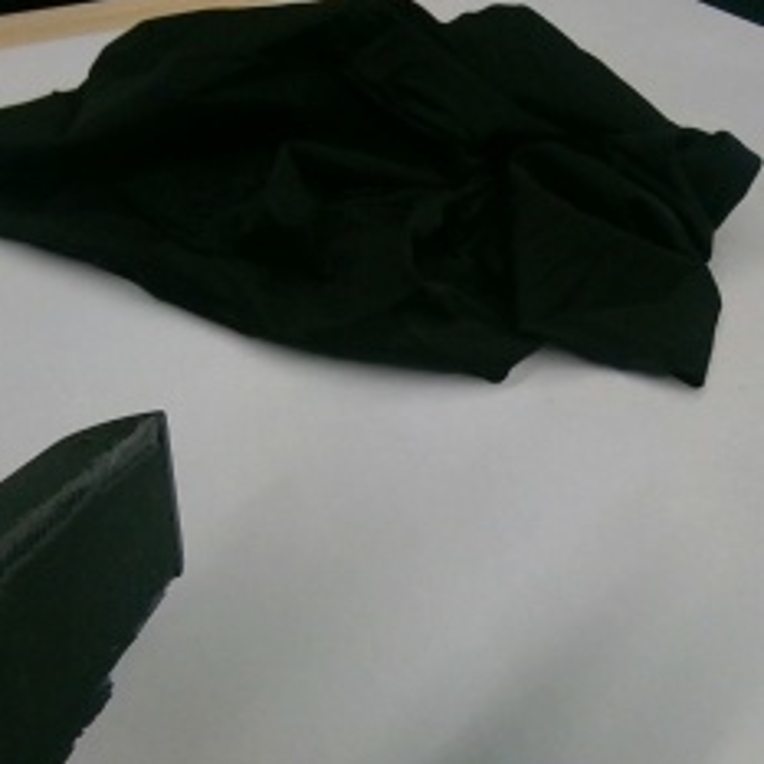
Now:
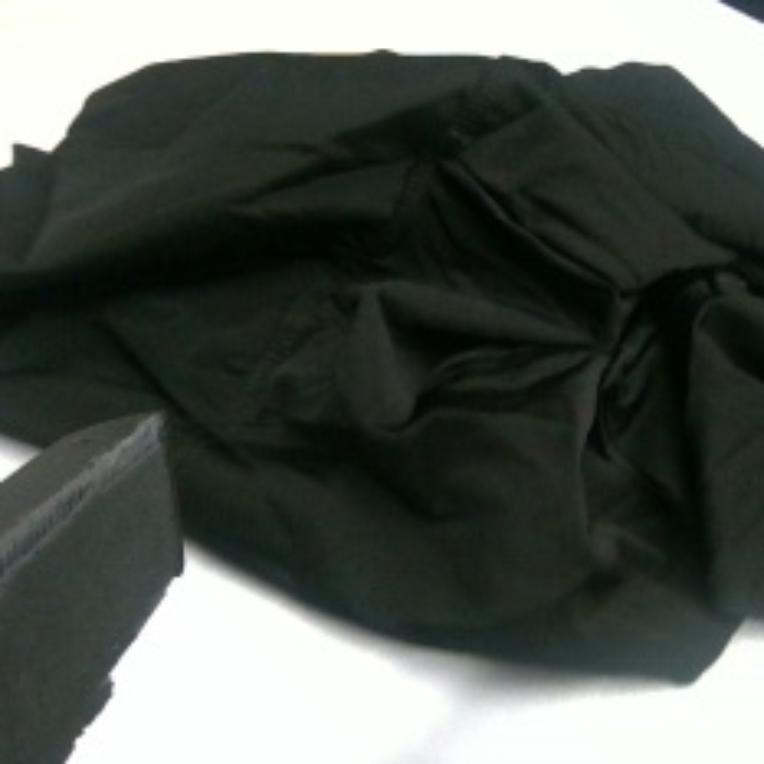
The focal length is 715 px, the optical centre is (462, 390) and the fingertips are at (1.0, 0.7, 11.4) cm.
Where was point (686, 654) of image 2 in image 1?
[495, 359]
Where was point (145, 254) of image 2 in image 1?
[140, 134]
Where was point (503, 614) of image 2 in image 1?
[359, 318]
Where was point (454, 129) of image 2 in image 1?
[341, 44]
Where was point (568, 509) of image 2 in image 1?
[400, 255]
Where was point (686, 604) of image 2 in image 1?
[498, 332]
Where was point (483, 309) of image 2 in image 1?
[363, 159]
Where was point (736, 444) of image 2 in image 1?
[533, 231]
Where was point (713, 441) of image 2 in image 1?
[517, 230]
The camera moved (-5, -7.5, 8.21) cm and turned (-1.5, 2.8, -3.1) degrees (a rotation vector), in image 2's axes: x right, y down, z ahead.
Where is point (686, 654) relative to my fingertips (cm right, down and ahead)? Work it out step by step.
Match in image 1: (495, 359)
Lens distortion: small
With the camera's turn undone = (495, 359) rotated by (1.5, -2.8, 3.1) degrees = (462, 341)
Parallax in y = 341 - 654 = -313 px
Pixels from centre = 341 - 390 = -49 px
Depth = (focal length * move down - pixels from centre * move ahead) / parallax = (715 * (-7.5) - (-49) * 8.21) / (-313) = (-5362.5 - (-402.29)) / (-313) = -4960.21 / (-313) = 15.8 cm
Right of the camera = (x - centre x) * depth / focal length = (686 - 462) * 15.8 / 715 = 4.9 cm
Down from the camera = (y - centre y) * depth / focal length = (654 - 390) * 15.8 / 715 = 5.8 cm
Offset = (right, down, depth) - fingertips = (4.9, 5.8, 15.8) - (1.0, 0.7, 11.4) = (3.9, 5.1, 4.4) cm
If I closed now, would that point be between the fingertips? no
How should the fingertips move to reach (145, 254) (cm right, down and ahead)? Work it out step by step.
Match in image 1: (140, 134)
Lens distortion: small
With the camera's turn undone = (140, 134) rotated by (1.5, -2.8, 3.1) degrees = (109, 88)
Parallax in y = 88 - 254 = -166 px
Pixels from centre = 88 - 390 = -302 px
Depth = (focal length * move down - pixels from centre * move ahead) / parallax = (715 * (-7.5) - (-302) * 8.21) / (-166) = (-5362.5 - (-2479.42)) / (-166) = -2883.08 / (-166) = 17.4 cm
Right of the camera = (x - centre x) * depth / focal length = (145 - 462) * 17.4 / 715 = -7.7 cm
Down from the camera = (y - centre y) * depth / focal length = (254 - 390) * 17.4 / 715 = -3.3 cm
Offset = (right, down, depth) - fingertips = (-7.7, -3.3, 17.4) - (1.0, 0.7, 11.4) = (-8.7, -4.0, 6.0) cm
If I closed now, would that point be between the fingertips? no
